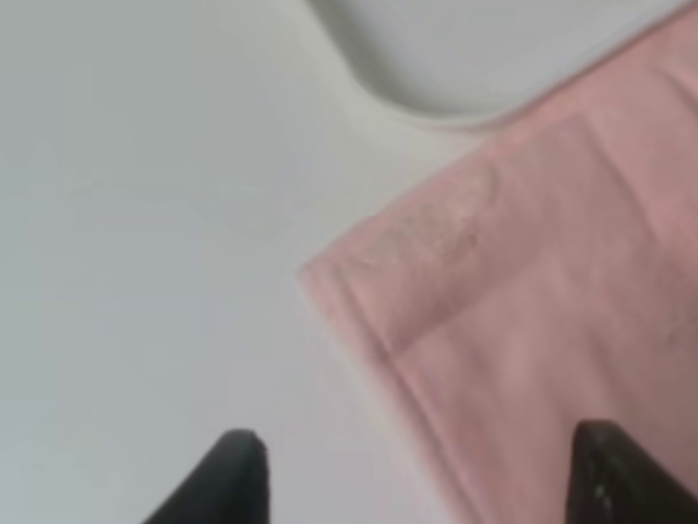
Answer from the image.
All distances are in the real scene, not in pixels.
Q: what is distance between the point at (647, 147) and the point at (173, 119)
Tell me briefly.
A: I get 5.3 inches.
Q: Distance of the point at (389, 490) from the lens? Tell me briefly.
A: 8.5 inches.
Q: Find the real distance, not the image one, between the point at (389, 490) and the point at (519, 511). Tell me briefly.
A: I get 1.2 inches.
